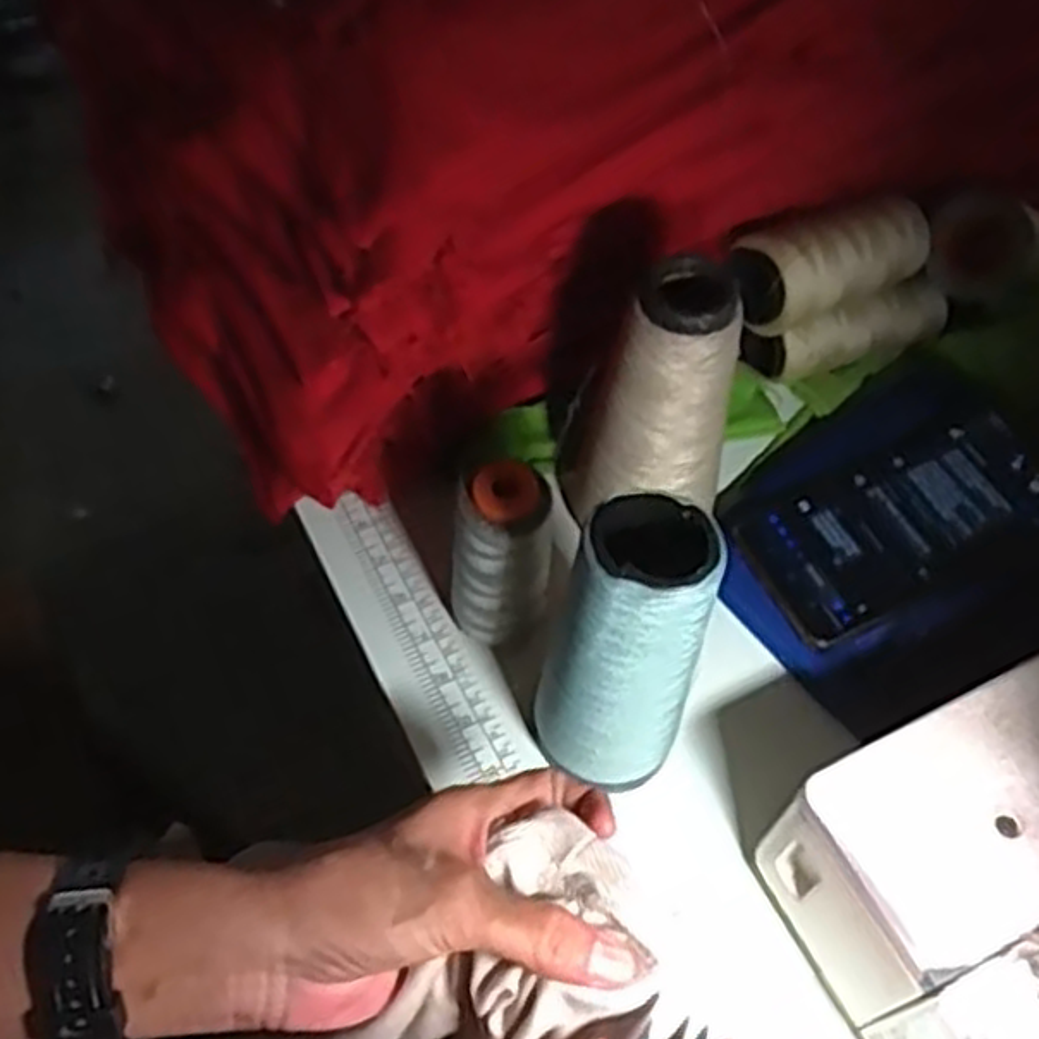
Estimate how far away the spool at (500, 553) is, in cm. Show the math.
Opposite edges: (505, 459), (496, 648)
True size ≈ 8.9 cm
Size in the image = √((505 - 496)² + (648 - 459)²) = 189 px
Focal length ≈ 1060 px
Depth = focal length · true size / size in the image = 1060 · 8.9 / 189 = 49.9 cm
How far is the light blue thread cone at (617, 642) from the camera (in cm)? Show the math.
Opposite edges: (671, 497), (587, 784)
True size ≈ 12.3 cm
Size in the image = √((671 - 587)² + (784 - 497)²) = 299 px
Depth = focal length · true size / size in the image = 1060 · 12.3 / 299 = 43.6 cm
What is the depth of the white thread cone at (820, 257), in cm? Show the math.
Opposite edges: (741, 291), (930, 234)
True size ≈ 10.9 cm
Size in the image = √((930 - 741)² + (291 - 234)²) = 197 px
Depth = focal length · true size / size in the image = 1060 · 10.9 / 197 = 58.6 cm
